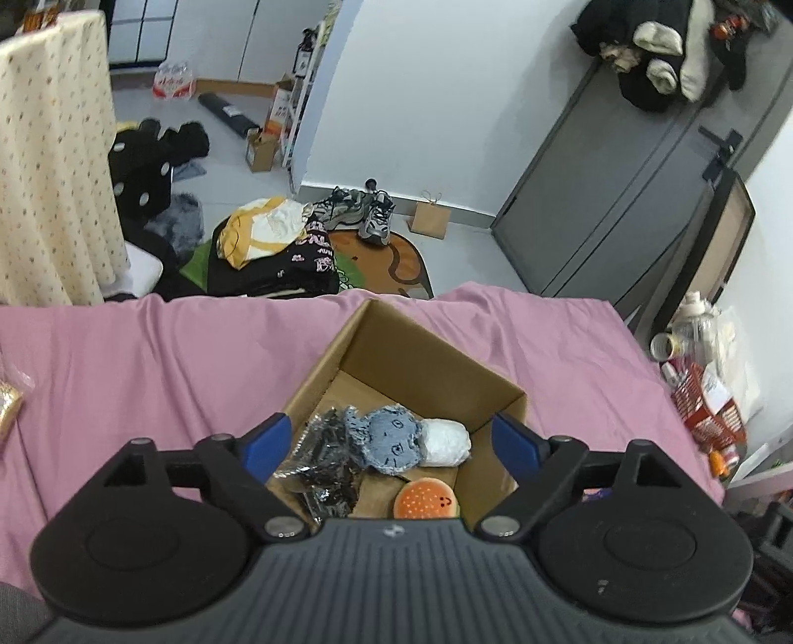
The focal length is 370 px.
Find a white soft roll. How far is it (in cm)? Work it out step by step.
Location: (444, 441)
Endpoints: (445, 419), (445, 467)
Apparent size = 467 - 419 = 48 px
Real size ≈ 4.1 cm
Depth = focal length · real size / apparent size = 370 · 4.1 / 48 = 31.6 cm
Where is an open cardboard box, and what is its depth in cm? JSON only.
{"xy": [426, 362], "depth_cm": 29.7}
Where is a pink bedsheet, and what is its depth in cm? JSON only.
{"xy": [149, 357], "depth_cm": 27.0}
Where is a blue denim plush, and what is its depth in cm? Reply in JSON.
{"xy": [392, 439], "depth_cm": 28.0}
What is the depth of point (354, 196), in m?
1.206
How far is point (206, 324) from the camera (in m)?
0.311
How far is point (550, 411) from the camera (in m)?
0.394
